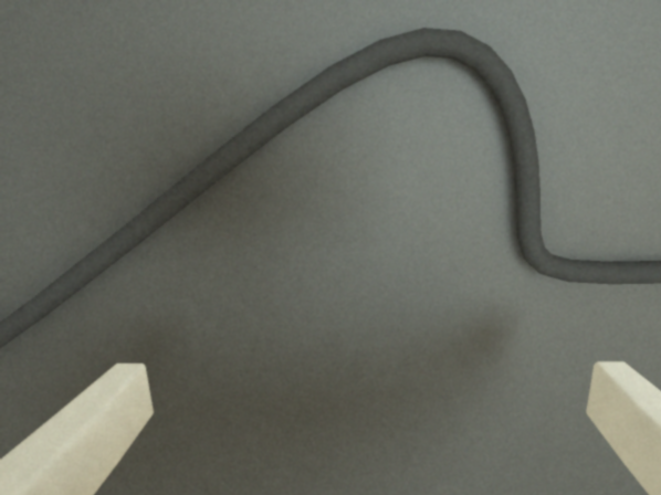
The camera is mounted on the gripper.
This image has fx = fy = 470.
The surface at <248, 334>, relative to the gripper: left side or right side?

left

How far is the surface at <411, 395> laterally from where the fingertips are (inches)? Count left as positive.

-0.6

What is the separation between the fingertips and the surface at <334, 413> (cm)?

6.4

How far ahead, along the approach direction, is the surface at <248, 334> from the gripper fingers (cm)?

4.8

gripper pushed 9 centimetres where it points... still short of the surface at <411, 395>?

no

